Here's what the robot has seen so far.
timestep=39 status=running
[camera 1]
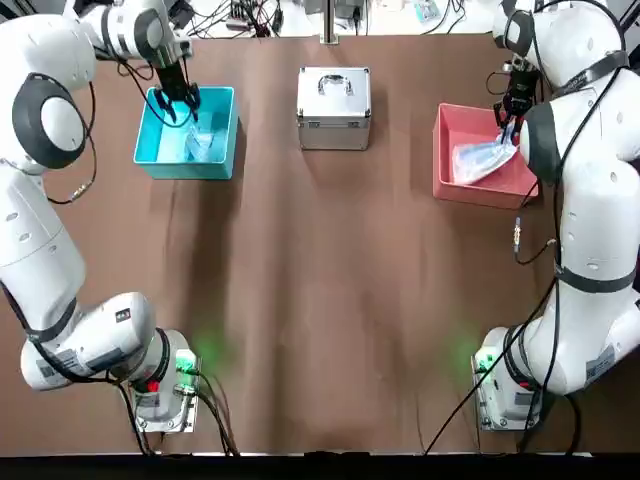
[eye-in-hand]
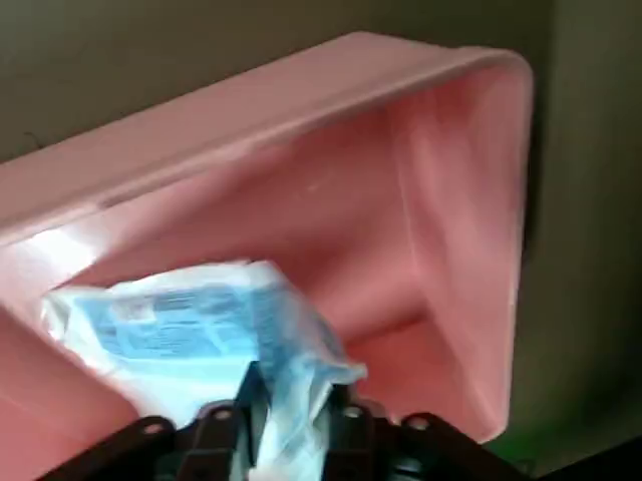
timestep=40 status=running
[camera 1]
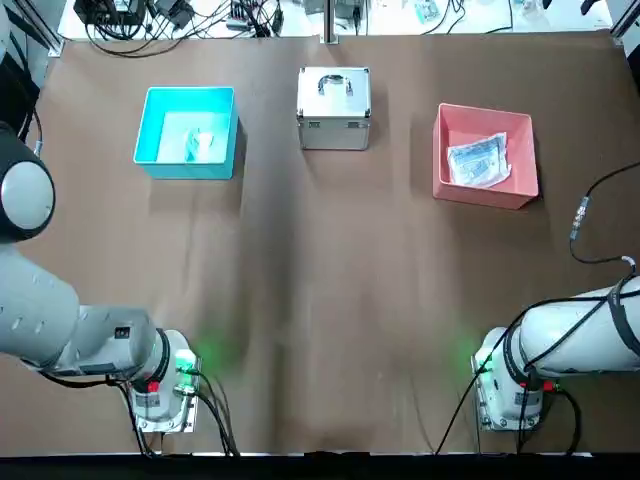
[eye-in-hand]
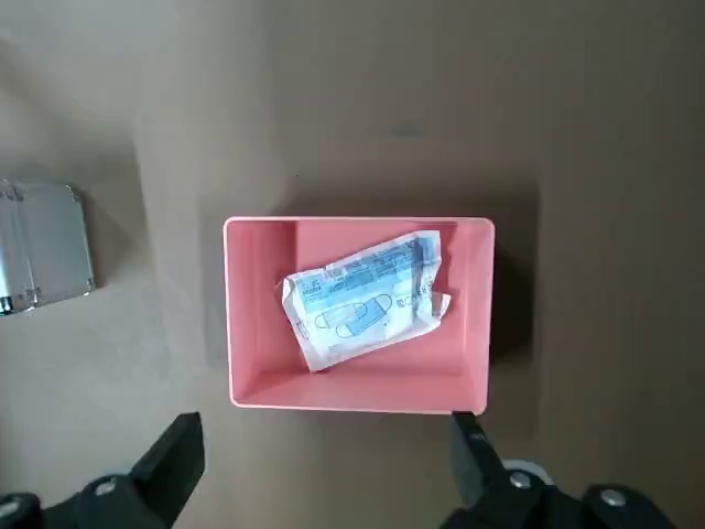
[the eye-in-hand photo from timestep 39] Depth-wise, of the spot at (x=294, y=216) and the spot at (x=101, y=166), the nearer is the spot at (x=101, y=166).
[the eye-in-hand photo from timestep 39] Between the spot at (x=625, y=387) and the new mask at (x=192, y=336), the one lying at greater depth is the spot at (x=625, y=387).
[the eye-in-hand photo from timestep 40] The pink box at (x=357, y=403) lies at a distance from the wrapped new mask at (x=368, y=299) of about 5 inches.
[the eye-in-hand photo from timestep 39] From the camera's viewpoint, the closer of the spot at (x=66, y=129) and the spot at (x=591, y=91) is the spot at (x=66, y=129).
